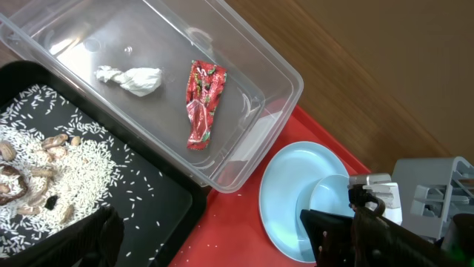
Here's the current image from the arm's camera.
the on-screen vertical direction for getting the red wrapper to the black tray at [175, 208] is down
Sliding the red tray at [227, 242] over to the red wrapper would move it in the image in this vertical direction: up.
